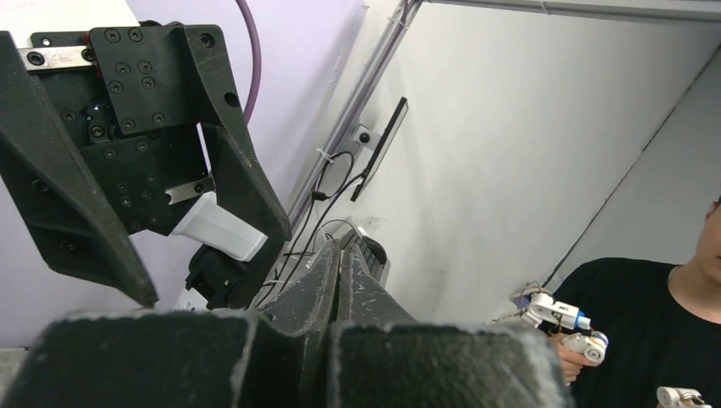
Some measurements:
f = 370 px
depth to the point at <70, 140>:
148 mm
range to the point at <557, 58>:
1303 mm
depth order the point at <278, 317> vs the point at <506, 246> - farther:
the point at <506, 246>
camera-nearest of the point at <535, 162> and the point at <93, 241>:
the point at <93, 241>
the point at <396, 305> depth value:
86 mm
